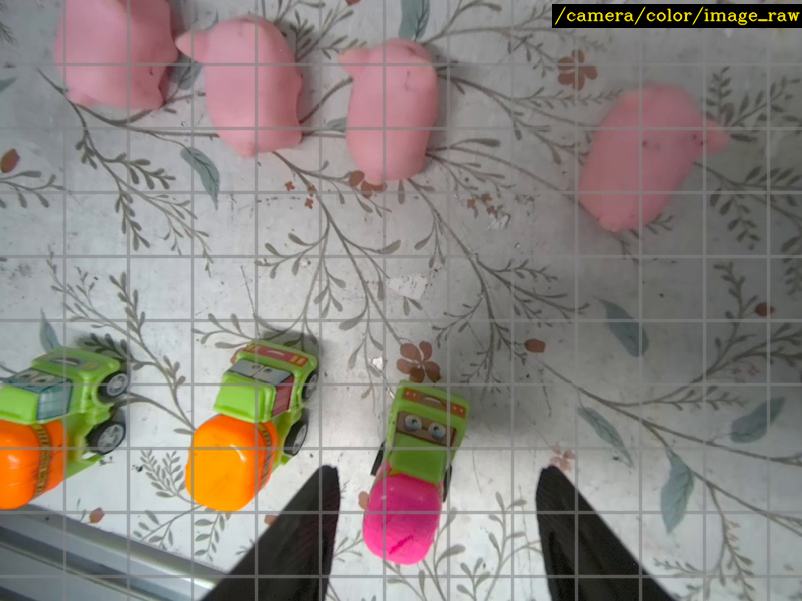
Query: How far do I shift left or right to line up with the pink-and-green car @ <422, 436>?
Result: left 0.004 metres
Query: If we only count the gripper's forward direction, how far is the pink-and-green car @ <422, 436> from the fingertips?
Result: 0.022 metres
